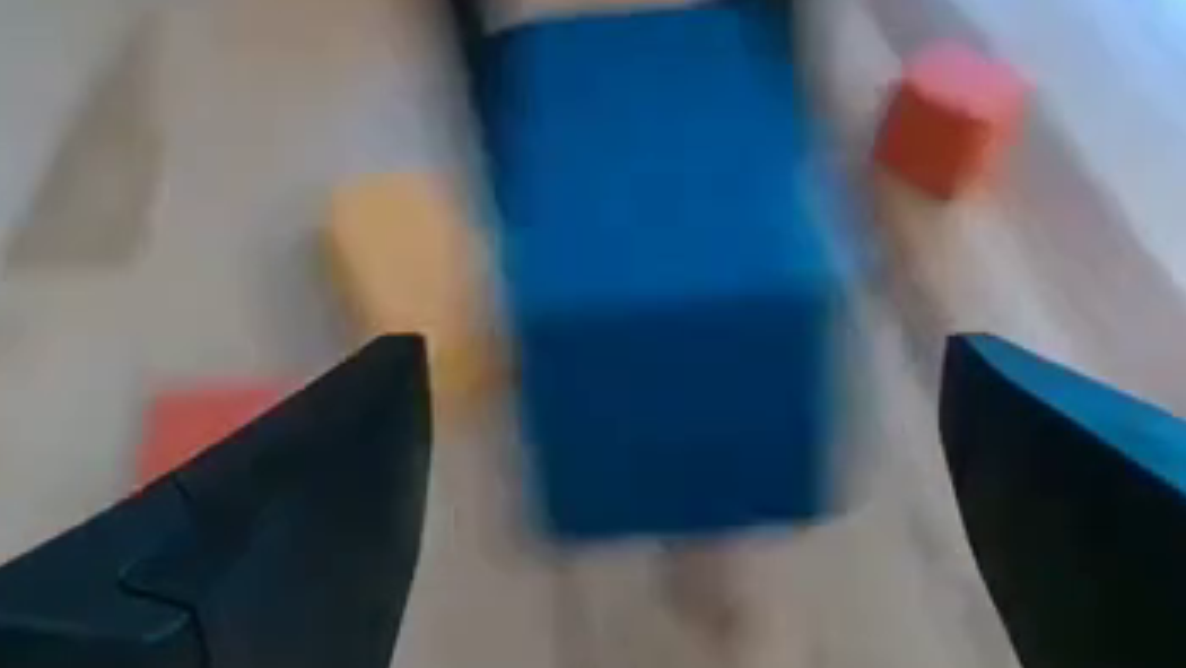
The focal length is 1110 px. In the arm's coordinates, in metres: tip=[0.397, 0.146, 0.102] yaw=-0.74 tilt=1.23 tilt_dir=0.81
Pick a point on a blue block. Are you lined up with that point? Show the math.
Blue block: pixel (669, 276)
Where the gripper would land if it went straight down: (703, 379)
Offset right in the picture: about -0.006 m
Offset up in the picture: about -0.008 m, ignoring height (the point only appears above the landing spot because of the viewpoint)
Picture right, in the arm's axes = (cos(yaw), sin(yaw)) = (cos(-0.74), sin(-0.74)) = (0.738, -0.674)
Picture up, in the arm's axes = (-sin(yaw), cos(yaw)) = (0.674, 0.738)
Move = offset right * picture right + offset up * picture up = -0.006 * (0.738, -0.674) + (-0.008) * (0.674, 0.738) = (-0.010, -0.002) m
New position = tip + move = (0.397, 0.146) + (-0.010, -0.002) = (0.387, 0.144) m
Length of the move = sqrt((-0.010)^2 + (-0.002)^2) = 0.010 m
Lined up (within 0.02 m)? 0.010 < 0.02, so yes
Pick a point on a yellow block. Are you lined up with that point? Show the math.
Yellow block: pixel (408, 252)
Where the gripper would land if it went straight down: (703, 379)
Offset right in the picture: about -0.047 m
Offset up in the picture: about 0.113 m
Picture right, in the arm's axes = (cos(yaw), sin(yaw)) = (cos(-0.74), sin(-0.74)) = (0.738, -0.674)
Picture up, in the arm's axes = (-sin(yaw), cos(yaw)) = (0.674, 0.738)
Move = offset right * picture right + offset up * picture up = -0.047 * (0.738, -0.674) + 0.113 * (0.674, 0.738) = (0.041, 0.115) m
New position = tip + move = (0.397, 0.146) + (0.041, 0.115) = (0.438, 0.261) m
Length of the move = sqrt(0.041^2 + 0.115^2) = 0.122 m
Lined up (within 0.02 m)? 0.122 >= 0.02, so no
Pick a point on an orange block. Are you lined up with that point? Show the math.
Orange block: pixel (957, 106)
Where the gripper would land if it went straight down: (703, 379)
Offset right in the picture: about 0.093 m
Offset up in the picture: about 0.171 m
Picture right, in the arm's axes = (cos(yaw), sin(yaw)) = (cos(-0.74), sin(-0.74)) = (0.738, -0.674)
Picture up, in the arm's axes = (-sin(yaw), cos(yaw)) = (0.674, 0.738)
Move = offset right * picture right + offset up * picture up = 0.093 * (0.738, -0.674) + 0.171 * (0.674, 0.738) = (0.184, 0.064) m
New position = tip + move = (0.397, 0.146) + (0.184, 0.064) = (0.581, 0.210) m
Length of the move = sqrt(0.184^2 + 0.064^2) = 0.195 m
Lined up (within 0.02 m)? 0.195 >= 0.02, so no
